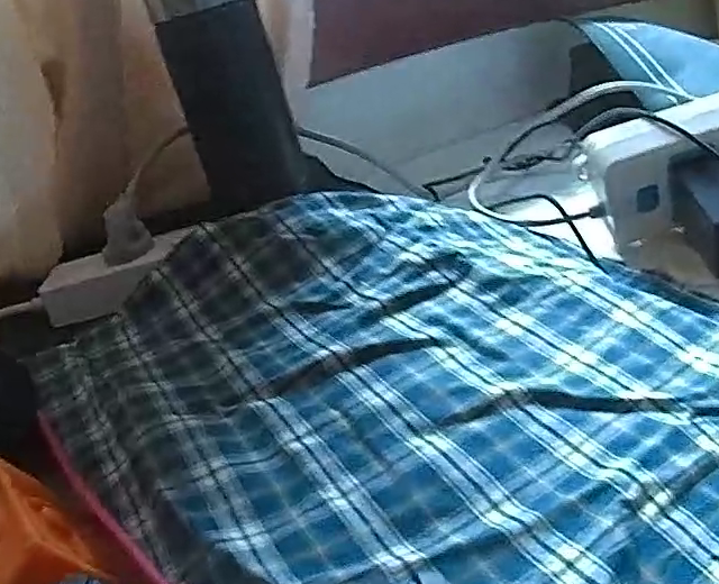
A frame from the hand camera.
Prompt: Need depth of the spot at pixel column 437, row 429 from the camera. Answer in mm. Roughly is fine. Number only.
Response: 256

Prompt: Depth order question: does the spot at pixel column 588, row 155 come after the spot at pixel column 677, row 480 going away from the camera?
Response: Yes.

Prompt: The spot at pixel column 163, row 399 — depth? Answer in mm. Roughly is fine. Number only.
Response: 305

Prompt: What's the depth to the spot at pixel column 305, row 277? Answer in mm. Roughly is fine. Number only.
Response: 388

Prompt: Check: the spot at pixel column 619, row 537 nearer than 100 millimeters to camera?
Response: No.

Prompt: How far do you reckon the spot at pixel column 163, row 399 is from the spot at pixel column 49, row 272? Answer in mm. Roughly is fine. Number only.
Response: 200

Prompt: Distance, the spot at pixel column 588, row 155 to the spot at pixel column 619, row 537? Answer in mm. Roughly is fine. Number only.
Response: 284

